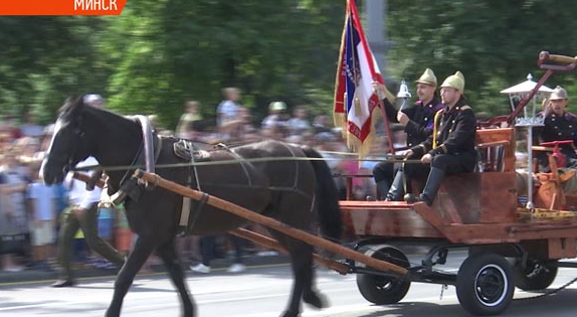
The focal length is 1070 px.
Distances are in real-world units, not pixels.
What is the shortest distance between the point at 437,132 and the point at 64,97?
1312cm

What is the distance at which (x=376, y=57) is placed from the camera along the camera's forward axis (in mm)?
14542

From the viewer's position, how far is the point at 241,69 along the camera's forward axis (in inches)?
816

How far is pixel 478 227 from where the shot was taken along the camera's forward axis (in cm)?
953

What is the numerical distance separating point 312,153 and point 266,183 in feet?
2.17

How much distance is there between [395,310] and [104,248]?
393 centimetres

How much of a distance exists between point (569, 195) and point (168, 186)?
4127 mm

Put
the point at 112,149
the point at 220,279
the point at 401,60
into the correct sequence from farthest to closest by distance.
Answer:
1. the point at 401,60
2. the point at 220,279
3. the point at 112,149

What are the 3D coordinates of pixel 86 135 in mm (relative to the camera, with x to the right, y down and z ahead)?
(-1635, -188, 8719)

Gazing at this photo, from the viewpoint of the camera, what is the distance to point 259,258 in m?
15.4

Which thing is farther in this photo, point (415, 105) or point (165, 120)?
point (165, 120)

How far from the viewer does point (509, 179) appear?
9.67m

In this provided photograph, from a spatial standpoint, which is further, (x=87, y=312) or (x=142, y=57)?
(x=142, y=57)

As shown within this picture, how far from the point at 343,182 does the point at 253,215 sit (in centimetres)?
588

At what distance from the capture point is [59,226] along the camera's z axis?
45.4 feet

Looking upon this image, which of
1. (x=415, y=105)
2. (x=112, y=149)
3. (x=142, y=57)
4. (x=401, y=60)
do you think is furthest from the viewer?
(x=401, y=60)

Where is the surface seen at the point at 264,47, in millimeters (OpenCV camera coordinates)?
(-430, -2014, 19455)

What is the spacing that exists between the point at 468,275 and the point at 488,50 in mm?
13761

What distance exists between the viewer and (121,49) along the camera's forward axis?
70.2 feet

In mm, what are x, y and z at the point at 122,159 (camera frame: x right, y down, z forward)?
(-1367, 8, 8819)

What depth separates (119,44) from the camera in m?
21.4

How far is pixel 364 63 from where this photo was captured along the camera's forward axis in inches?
416

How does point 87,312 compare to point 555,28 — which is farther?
point 555,28
